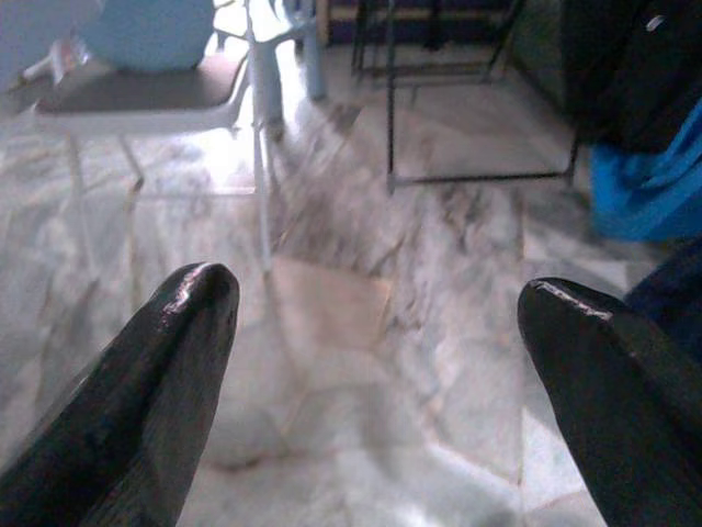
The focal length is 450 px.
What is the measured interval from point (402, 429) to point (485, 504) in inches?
6.98

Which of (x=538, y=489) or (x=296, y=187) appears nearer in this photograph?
(x=538, y=489)

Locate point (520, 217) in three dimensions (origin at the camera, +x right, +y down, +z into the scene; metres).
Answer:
(0.454, -0.123, 1.205)

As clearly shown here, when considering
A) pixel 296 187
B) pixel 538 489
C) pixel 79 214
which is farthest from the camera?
pixel 296 187

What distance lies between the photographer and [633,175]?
0.910 m

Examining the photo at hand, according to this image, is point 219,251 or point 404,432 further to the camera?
point 219,251

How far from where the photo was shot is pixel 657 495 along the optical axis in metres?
0.062

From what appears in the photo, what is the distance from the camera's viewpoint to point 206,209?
3.939ft

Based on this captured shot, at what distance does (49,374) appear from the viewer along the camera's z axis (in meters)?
0.854

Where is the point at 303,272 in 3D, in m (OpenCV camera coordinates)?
(-0.118, 0.022, 1.051)

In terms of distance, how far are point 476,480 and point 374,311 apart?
385mm

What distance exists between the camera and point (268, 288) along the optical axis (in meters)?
1.015

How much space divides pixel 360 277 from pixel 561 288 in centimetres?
96.1

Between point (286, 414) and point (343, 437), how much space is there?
0.371 ft

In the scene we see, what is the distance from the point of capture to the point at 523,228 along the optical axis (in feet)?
3.861

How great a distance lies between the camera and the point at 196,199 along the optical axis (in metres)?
1.230

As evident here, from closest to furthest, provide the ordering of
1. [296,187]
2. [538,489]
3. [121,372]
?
1. [121,372]
2. [538,489]
3. [296,187]

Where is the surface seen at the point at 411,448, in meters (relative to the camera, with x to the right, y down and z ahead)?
(0.103, 0.325, 0.780)

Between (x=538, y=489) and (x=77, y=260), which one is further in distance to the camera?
(x=77, y=260)

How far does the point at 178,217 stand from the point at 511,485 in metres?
0.979

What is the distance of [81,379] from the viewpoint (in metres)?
0.063

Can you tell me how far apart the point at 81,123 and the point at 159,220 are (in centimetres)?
39.9

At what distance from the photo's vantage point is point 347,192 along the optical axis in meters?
1.267
